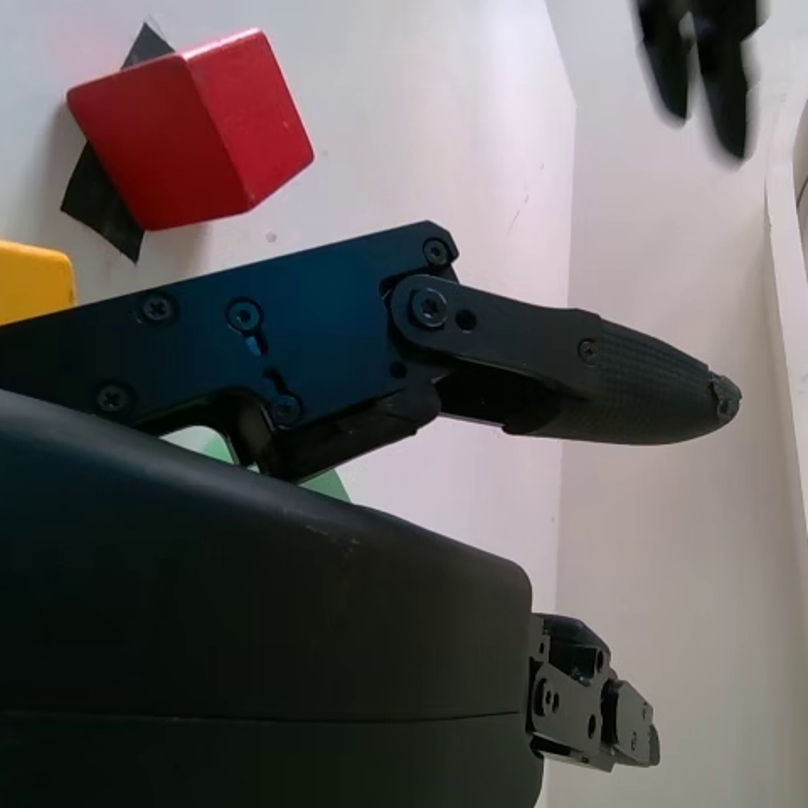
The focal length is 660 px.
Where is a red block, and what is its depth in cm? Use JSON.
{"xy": [191, 127], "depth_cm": 19.5}
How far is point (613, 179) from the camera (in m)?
0.895
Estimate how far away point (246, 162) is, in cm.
20.6
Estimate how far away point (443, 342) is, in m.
0.092
